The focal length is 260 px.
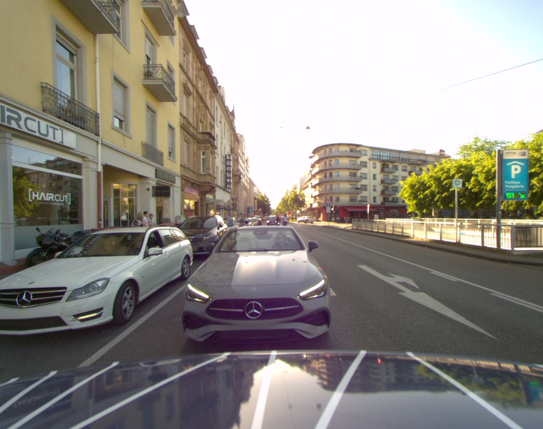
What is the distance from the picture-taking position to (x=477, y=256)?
33.3 feet

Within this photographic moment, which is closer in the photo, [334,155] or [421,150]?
[334,155]

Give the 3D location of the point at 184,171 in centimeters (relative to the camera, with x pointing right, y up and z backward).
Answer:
(-654, 317, -1983)

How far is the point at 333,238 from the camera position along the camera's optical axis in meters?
18.3

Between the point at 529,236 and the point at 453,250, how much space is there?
2666 mm

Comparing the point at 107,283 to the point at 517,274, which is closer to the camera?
the point at 107,283

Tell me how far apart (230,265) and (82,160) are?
28.5 feet

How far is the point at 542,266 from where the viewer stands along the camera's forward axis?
312 inches

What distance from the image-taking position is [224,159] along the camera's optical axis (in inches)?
1427

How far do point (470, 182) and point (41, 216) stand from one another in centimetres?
3257

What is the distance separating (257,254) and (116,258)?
9.83 feet

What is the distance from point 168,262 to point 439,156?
3401 inches

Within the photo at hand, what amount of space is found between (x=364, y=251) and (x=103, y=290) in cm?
1074

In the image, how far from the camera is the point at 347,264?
866cm

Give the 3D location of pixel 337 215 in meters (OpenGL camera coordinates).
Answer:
(16.51, -0.39, -65.30)

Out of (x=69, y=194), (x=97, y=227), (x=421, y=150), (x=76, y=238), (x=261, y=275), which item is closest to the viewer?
(x=261, y=275)

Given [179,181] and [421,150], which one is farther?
[421,150]

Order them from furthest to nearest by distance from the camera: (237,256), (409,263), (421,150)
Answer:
(421,150)
(409,263)
(237,256)

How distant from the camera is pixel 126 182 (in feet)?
45.0

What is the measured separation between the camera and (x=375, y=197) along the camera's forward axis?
65549 mm

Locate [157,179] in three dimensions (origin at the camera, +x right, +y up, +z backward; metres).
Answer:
(-6.56, 2.02, -15.35)

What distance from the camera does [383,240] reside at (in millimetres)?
17355

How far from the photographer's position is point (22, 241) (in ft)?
24.1
